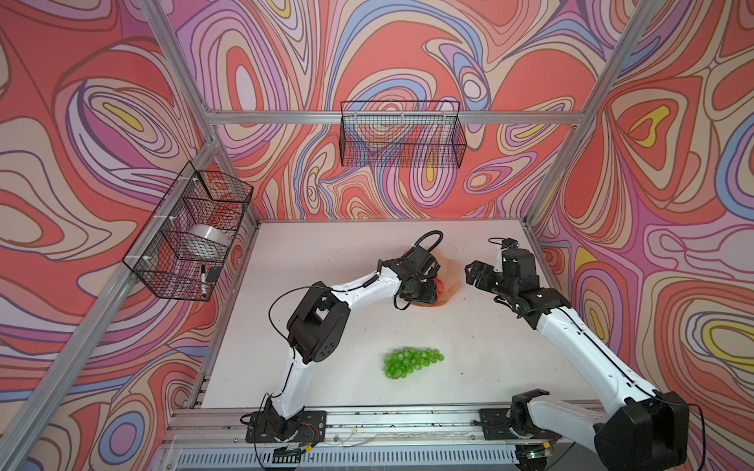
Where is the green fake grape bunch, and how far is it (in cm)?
(401, 362), 80.9 cm
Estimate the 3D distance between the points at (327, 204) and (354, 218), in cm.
13.9
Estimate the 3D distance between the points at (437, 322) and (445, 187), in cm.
54.6
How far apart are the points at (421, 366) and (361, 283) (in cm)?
38.3
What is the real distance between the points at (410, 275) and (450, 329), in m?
0.341
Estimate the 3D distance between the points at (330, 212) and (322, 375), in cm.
64.8
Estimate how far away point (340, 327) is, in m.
0.532
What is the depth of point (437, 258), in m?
1.059
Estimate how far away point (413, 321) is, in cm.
94.8
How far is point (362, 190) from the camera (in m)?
1.173
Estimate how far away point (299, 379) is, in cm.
58.0
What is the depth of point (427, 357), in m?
0.835
